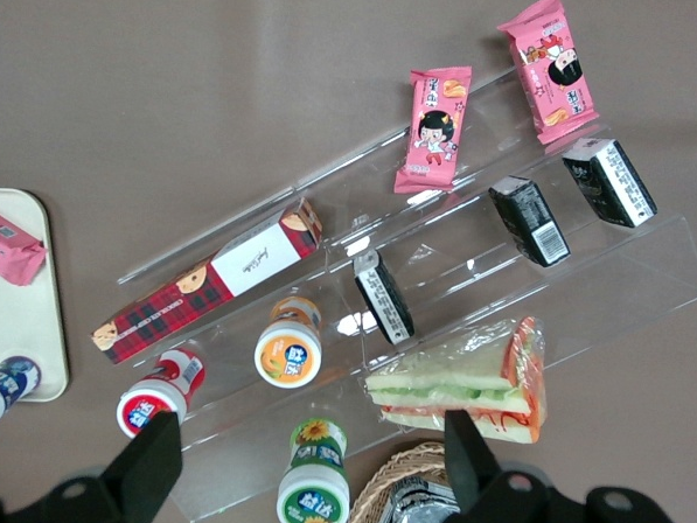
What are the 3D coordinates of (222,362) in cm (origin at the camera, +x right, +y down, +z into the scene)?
(-14.6, 11.7, 52.0)

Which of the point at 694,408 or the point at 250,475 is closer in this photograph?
the point at 250,475

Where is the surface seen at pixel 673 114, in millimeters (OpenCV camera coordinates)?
(349, -158, 481)

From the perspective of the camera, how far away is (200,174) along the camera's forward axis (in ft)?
1.64

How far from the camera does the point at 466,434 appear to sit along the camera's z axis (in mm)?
121

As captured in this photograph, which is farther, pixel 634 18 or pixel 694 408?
pixel 694 408

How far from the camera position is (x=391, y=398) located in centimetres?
37.2

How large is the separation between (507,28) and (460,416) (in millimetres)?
398

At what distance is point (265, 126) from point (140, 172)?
0.15m

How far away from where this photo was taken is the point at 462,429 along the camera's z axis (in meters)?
0.12

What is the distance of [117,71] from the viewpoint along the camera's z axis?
472 millimetres

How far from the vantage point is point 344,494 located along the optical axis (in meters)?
0.33

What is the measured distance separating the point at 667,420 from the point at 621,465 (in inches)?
3.23

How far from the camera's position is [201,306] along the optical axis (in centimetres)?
41.9

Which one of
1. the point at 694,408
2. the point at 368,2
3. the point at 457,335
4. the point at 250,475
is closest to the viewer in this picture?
the point at 457,335

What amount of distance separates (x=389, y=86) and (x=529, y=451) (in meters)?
0.49

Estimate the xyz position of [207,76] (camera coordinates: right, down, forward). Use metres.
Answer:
(-0.150, -0.196, 0.473)

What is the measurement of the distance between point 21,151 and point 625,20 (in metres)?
0.66

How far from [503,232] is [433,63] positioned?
0.20m

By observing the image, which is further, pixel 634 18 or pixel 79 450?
pixel 79 450

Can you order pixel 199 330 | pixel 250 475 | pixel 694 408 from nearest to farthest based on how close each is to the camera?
pixel 250 475 → pixel 199 330 → pixel 694 408

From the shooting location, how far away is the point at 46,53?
467mm

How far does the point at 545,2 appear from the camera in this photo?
409mm
